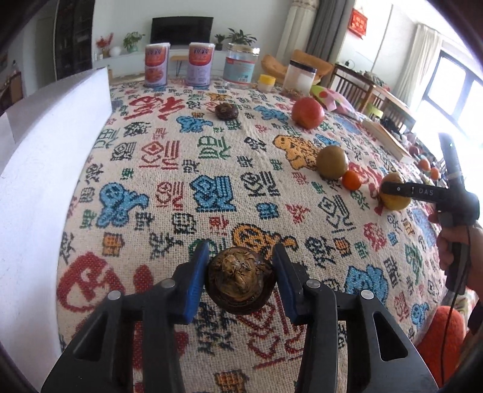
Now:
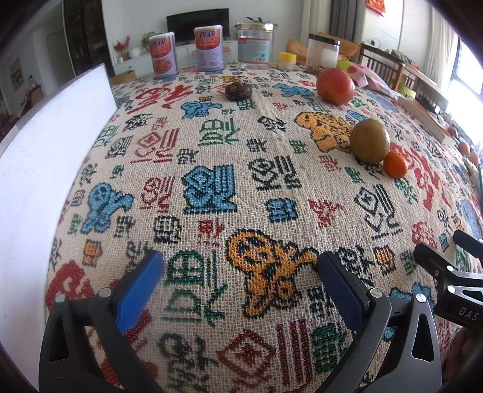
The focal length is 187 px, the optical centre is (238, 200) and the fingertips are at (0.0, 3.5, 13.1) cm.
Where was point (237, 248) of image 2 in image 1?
[240, 236]
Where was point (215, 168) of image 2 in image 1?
[216, 178]
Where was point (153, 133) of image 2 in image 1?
[156, 142]
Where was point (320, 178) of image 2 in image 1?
[293, 189]
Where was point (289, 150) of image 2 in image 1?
[269, 167]
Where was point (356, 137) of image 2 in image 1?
[321, 159]
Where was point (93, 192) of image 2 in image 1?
[103, 190]
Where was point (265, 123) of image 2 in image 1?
[250, 143]
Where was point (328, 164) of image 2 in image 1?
[299, 179]
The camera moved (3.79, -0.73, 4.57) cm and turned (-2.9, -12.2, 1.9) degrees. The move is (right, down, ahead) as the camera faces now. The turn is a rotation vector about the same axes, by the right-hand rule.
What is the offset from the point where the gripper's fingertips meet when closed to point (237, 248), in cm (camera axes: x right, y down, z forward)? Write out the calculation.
In image 1: (240, 236)
Lens distortion: small
With the camera's turn undone = (240, 236) rotated by (2.9, 12.2, -1.9) degrees = (281, 226)
Disparity in x = 281 - 237 = 44 px
Pixels from centre = 281 - 238 = 43 px
Depth = (focal length * move right - pixels from centre * move ahead) / disparity = (187 * 3.79 - 43 * 4.57) / 44 = (708.73 - 196.51) / 44 = 512.22 / 44 = 11.6 cm
Right of the camera = (x - centre x) * depth / focal length = (237 - 238) * 11.6 / 187 = -0.1 cm
Down from the camera = (y - centre y) * depth / focal length = (248 - 200) * 11.6 / 187 = 3.0 cm
From the fingertips = (right, down, depth) - fingertips = (-0.1, 3.0, 11.6) - (0.0, 3.5, 13.1) = (-0.1, -0.5, -1.5) cm
Would closing now pinch that exact spot? yes
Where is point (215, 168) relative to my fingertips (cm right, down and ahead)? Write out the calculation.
In image 1: (216, 178)
Lens distortion: small
With the camera's turn undone = (216, 178) rotated by (2.9, 12.2, -1.9) degrees = (255, 168)
Disparity in x = 255 - 215 = 40 px
Pixels from centre = 255 - 238 = 17 px
Depth = (focal length * move right - pixels from centre * move ahead) / disparity = (187 * 3.79 - 17 * 4.57) / 40 = (708.73 - 77.69) / 40 = 631.04 / 40 = 15.8 cm
Right of the camera = (x - centre x) * depth / focal length = (215 - 238) * 15.8 / 187 = -1.9 cm
Down from the camera = (y - centre y) * depth / focal length = (168 - 200) * 15.8 / 187 = -2.7 cm
From the fingertips = (right, down, depth) - fingertips = (-1.9, -2.7, 15.8) - (0.0, 3.5, 13.1) = (-1.9, -6.2, 2.7) cm
Would closing now pinch that exact spot? no
